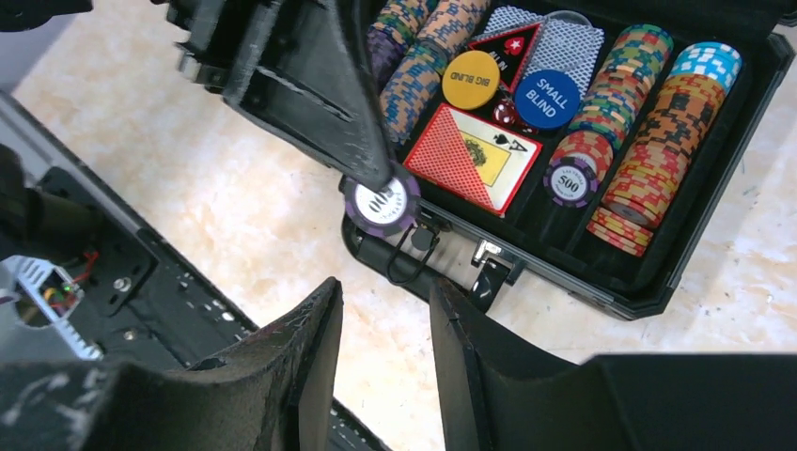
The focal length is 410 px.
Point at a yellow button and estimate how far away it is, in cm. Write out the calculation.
Pixel: (472, 75)
Endpoints: (449, 102), (493, 58)
Size in the image = sqrt((493 - 449)**2 + (102 - 58)**2) = 62 px
True size ~ 4.8 cm
Distance = focal length * true size / size in the image = 410 * 4.8 / 62 = 31.7 cm
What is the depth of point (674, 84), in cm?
28.4
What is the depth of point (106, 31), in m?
0.510
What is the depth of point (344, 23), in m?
0.178
